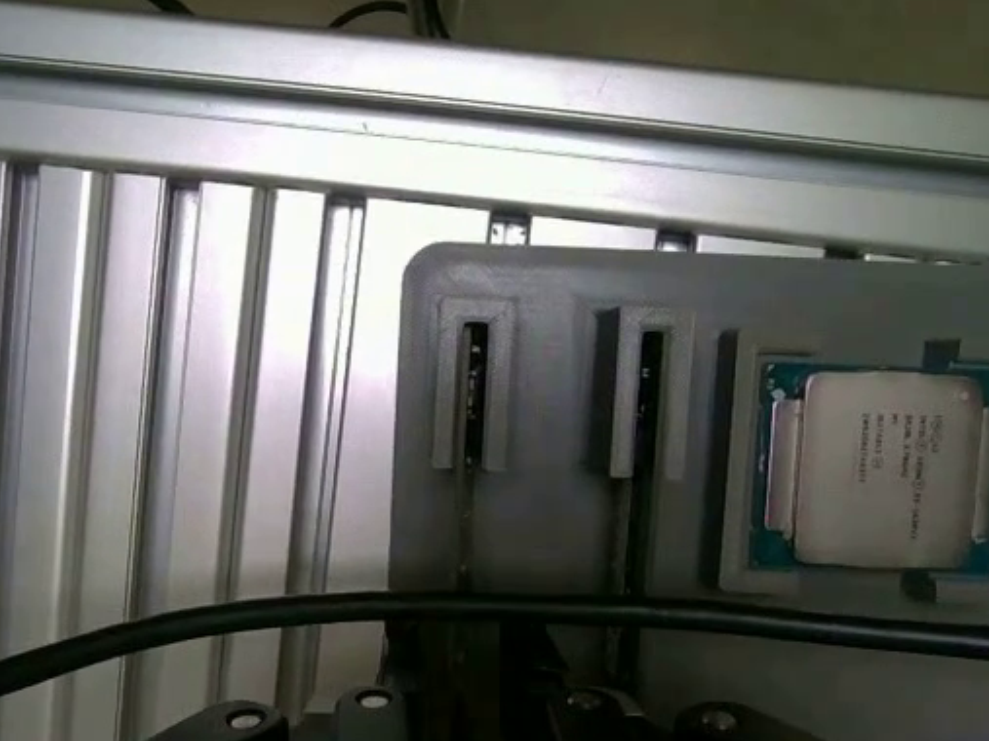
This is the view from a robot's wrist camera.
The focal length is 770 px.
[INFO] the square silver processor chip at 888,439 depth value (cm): 16
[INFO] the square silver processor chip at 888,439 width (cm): 4
